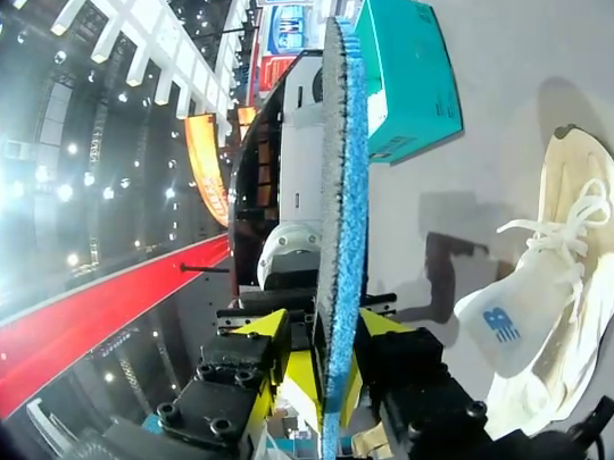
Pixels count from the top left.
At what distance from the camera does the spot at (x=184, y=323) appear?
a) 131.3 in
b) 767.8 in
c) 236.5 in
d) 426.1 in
c) 236.5 in
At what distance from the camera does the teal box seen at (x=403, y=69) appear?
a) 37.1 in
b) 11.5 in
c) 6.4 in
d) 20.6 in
b) 11.5 in
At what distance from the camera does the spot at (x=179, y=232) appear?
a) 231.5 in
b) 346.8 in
a) 231.5 in
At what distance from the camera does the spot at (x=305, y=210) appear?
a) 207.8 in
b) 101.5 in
b) 101.5 in
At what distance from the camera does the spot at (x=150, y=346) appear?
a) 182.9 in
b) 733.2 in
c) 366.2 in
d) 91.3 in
a) 182.9 in
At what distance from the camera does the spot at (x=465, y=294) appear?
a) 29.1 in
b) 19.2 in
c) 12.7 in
c) 12.7 in
